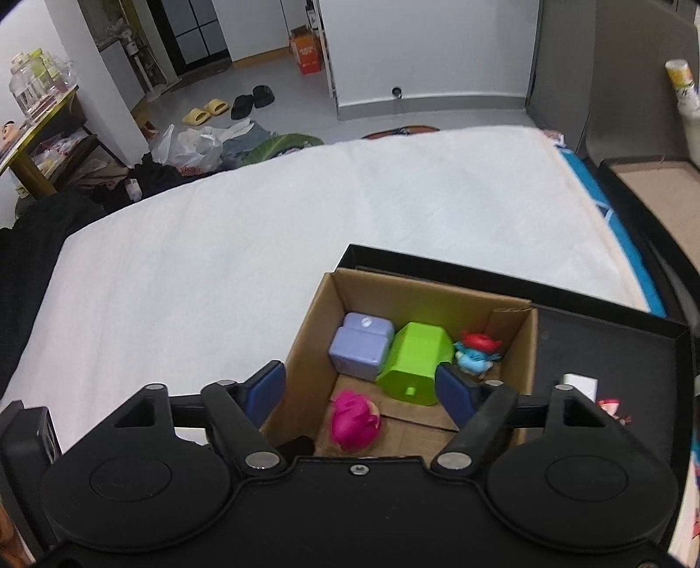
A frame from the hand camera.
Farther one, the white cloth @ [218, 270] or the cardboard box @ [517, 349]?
The more distant is the white cloth.
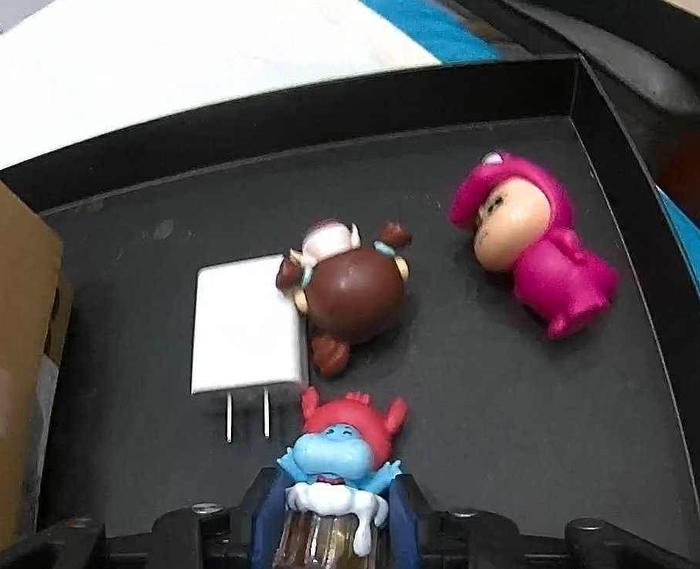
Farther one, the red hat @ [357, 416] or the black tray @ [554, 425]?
The more distant is the black tray.
